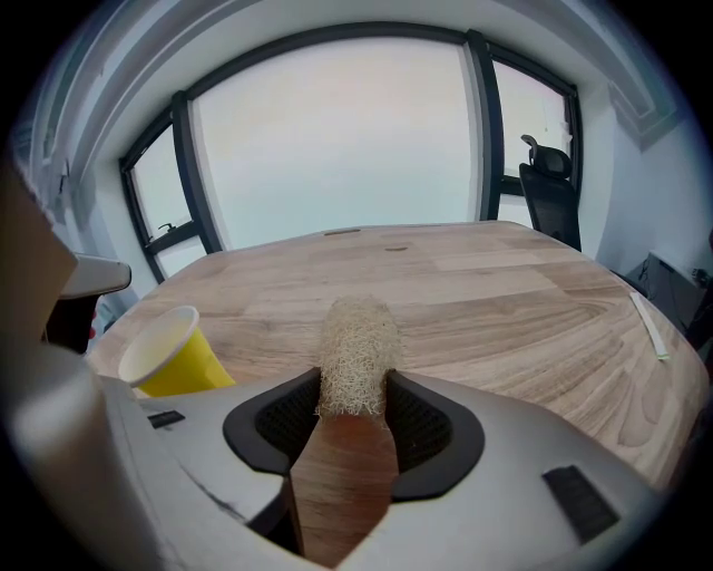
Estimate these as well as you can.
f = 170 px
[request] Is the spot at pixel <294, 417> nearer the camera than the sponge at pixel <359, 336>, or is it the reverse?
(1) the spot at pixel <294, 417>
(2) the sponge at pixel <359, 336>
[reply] (1) the spot at pixel <294, 417>
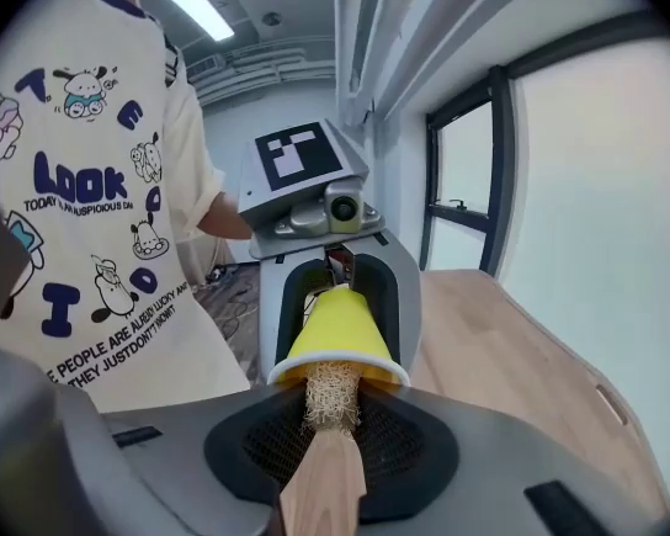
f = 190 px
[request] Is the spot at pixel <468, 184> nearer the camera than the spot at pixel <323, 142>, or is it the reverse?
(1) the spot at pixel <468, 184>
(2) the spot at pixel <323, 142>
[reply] (2) the spot at pixel <323, 142>
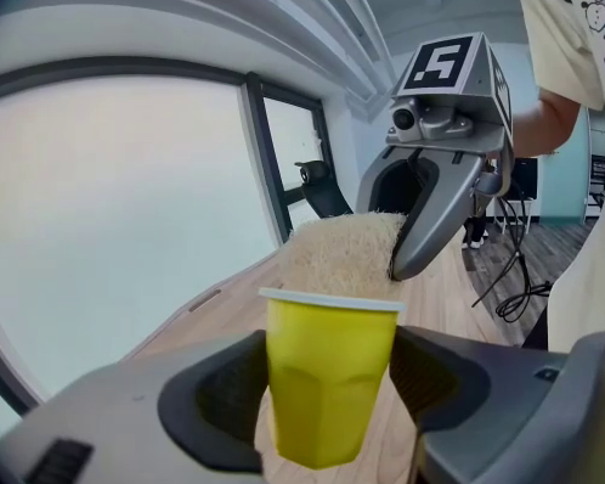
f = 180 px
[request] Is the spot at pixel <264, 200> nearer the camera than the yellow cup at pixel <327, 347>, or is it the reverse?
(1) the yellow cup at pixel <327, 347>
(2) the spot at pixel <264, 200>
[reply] (1) the yellow cup at pixel <327, 347>
